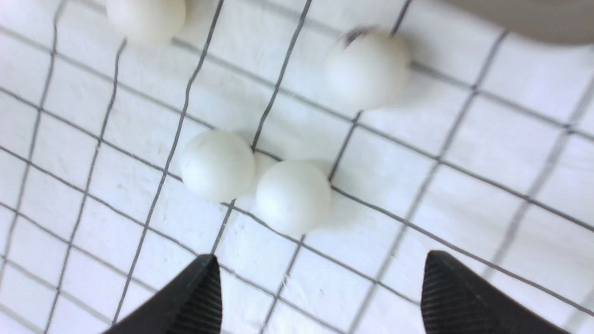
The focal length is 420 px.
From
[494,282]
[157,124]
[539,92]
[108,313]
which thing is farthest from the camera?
[108,313]

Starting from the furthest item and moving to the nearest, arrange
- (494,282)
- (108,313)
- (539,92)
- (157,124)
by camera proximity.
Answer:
(108,313) → (157,124) → (494,282) → (539,92)

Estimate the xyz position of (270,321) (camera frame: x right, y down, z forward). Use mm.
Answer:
(-22, 91, 262)

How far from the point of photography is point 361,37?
0.189 m

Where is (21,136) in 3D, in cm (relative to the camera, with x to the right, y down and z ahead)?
(-19.0, -2.6, 28.3)

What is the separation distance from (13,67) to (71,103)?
48 mm

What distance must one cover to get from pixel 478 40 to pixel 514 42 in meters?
0.017

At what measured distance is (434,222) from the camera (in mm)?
227

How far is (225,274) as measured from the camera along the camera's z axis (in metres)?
0.264

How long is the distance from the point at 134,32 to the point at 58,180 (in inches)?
4.83

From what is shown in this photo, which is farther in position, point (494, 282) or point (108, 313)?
point (108, 313)

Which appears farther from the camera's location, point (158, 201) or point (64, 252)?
point (64, 252)

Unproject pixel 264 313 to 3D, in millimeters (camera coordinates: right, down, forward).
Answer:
(-26, 87, 262)

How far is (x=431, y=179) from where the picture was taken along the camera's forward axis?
0.224m

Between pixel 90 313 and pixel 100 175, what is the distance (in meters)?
0.101

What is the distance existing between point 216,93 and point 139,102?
5.1cm

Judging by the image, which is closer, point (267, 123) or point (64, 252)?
point (267, 123)

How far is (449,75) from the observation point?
0.700ft

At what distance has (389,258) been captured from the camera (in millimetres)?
237

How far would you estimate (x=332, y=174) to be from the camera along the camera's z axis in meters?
0.236

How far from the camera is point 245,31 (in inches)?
9.21

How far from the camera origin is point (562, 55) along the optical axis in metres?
0.200

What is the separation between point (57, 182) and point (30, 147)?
0.029 m
